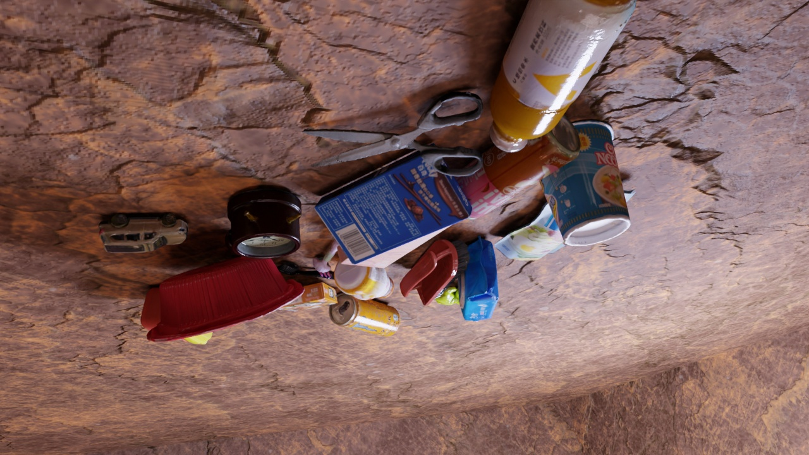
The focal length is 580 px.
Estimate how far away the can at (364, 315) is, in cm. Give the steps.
Opposite edges: (329, 306), (399, 323)
Real size: about 12.8 cm
Apparent size = sqrt((399 - 329)^2 + (323 - 306)^2) = 72 px
Depth = focal length * real size / apparent size = 580 * 12.8 / 72 = 103.1 cm
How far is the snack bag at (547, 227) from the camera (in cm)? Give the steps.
Opposite edges: (494, 246), (635, 191)
Real size: about 20.9 cm
Apparent size = sqrt((635 - 494)^2 + (246 - 191)^2) = 151 px
Depth = focal length * real size / apparent size = 580 * 20.9 / 151 = 80.3 cm
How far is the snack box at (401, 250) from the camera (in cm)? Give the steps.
Opposite edges: (339, 252), (446, 228)
Real size: about 13.9 cm
Apparent size = sqrt((446 - 339)^2 + (252 - 228)^2) = 110 px
Depth = focal length * real size / apparent size = 580 * 13.9 / 110 = 73.3 cm
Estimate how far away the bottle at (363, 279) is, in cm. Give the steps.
Opposite edges: (334, 278), (393, 286)
Real size: about 8.8 cm
Apparent size = sqrt((393 - 334)^2 + (286 - 278)^2) = 60 px
Depth = focal length * real size / apparent size = 580 * 8.8 / 60 = 85.1 cm
